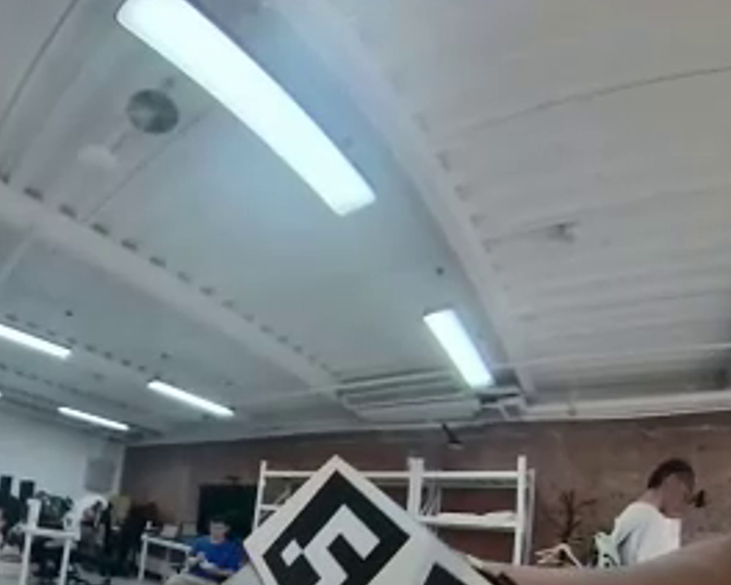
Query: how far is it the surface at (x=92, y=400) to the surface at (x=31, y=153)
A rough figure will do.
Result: Roughly 12 feet.
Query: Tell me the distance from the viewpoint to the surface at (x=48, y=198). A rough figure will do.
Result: Roughly 8 feet.
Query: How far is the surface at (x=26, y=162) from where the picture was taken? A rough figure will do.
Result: Roughly 7 feet.
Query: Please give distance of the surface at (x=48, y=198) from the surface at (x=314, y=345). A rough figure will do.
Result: Roughly 9 feet.
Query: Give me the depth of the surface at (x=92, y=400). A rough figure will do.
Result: Roughly 15 feet.
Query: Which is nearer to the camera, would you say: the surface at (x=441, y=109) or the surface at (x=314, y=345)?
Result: The surface at (x=441, y=109).
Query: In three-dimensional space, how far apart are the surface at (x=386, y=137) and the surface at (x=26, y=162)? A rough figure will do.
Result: Roughly 7 feet.
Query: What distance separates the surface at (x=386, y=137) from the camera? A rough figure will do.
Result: Roughly 7 feet.
